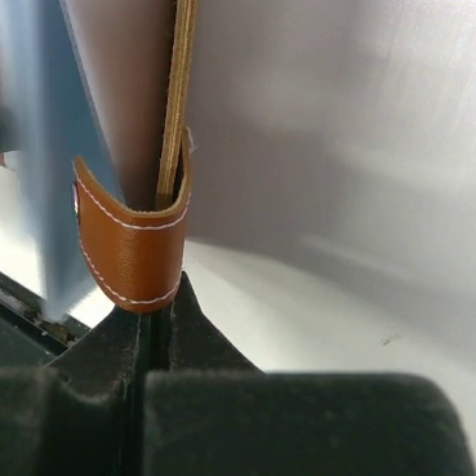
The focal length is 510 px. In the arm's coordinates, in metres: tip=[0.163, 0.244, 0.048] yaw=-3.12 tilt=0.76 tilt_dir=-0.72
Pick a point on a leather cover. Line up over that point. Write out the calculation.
Leather cover: pixel (133, 248)
Where the gripper would land: (224, 240)
Gap right in the picture: about 0.023 m (measured in the arm's xy plane; from this camera angle, the point appears left of the landing spot)
Gap up in the picture: about 0.033 m
Picture right, in the arm's axes = (cos(yaw), sin(yaw)) = (cos(-3.12), sin(-3.12)) = (-1.000, -0.022)
Picture up, in the arm's axes = (-sin(yaw), cos(yaw)) = (0.022, -1.000)
Move = gap right * picture right + gap up * picture up = 0.023 * (-1.000, -0.022) + 0.033 * (0.022, -1.000) = (-0.022, -0.034) m
Target = tip + move = (0.163, 0.244) + (-0.022, -0.034) = (0.141, 0.210) m
Length of the move = sqrt((-0.022)^2 + (-0.034)^2) = 0.040 m
Lined up already (within 0.02 m)? 0.040 >= 0.02, so no
